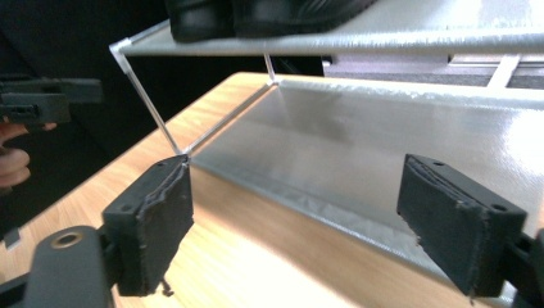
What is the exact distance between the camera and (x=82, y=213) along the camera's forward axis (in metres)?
0.463

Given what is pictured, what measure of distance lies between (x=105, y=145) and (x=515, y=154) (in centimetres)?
132.5

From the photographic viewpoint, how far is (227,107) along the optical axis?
594mm

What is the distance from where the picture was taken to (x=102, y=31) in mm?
1112

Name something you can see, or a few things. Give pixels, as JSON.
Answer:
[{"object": "shoe", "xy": [270, 13]}, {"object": "top shelf", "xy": [398, 39]}]

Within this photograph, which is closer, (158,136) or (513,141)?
(513,141)

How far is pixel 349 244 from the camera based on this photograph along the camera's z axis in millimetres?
273

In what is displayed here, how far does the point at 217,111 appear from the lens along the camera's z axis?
1.956 ft

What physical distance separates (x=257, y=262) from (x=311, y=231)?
0.065 meters

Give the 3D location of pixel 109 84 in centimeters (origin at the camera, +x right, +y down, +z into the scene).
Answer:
(-68.4, -29.5, 117.2)

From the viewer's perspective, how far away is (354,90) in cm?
47.8

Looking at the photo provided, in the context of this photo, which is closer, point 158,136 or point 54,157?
point 158,136

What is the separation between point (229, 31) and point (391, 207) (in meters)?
0.232

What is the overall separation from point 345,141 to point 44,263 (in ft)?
1.206

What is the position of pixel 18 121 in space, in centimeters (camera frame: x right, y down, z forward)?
(-19.2, -2.5, 21.1)

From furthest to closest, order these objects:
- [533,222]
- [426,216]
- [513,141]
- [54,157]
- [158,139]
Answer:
[54,157] → [158,139] → [513,141] → [533,222] → [426,216]

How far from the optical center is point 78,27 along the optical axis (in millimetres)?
1060

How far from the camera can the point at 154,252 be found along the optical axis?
6.9cm
